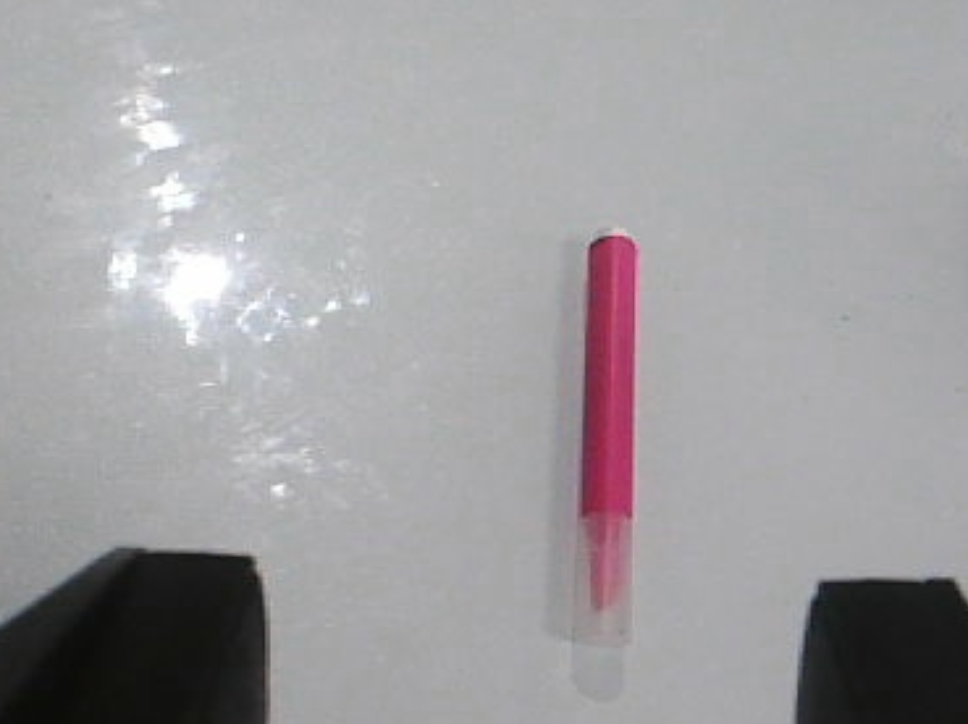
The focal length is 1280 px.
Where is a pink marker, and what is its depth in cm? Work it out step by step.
Position in the image: (612, 261)
Edges: (603, 641), (613, 232)
Size in pixels = √((613 - 603)² + (641 - 232)²) = 409 px
Real size ≈ 12.6 cm
Distance = focal length × real size / size in pixels = 1280 × 12.6 / 409 = 39.4 cm
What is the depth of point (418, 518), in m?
0.363
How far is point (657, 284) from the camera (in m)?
0.416
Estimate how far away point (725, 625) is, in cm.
36.9
